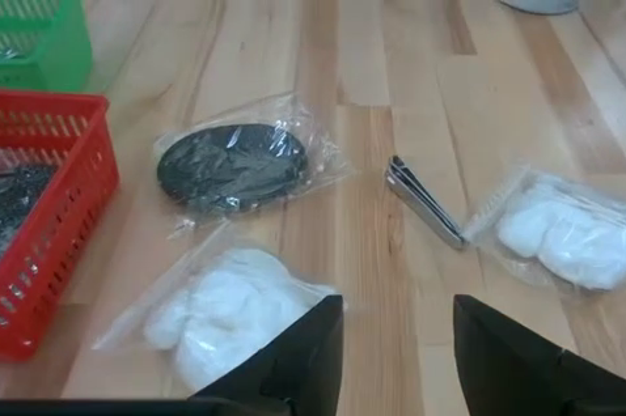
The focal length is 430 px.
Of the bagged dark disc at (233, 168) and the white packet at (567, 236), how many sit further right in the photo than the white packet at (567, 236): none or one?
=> none
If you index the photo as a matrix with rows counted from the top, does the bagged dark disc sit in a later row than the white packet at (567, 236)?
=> no
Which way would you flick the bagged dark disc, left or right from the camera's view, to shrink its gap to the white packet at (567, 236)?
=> right
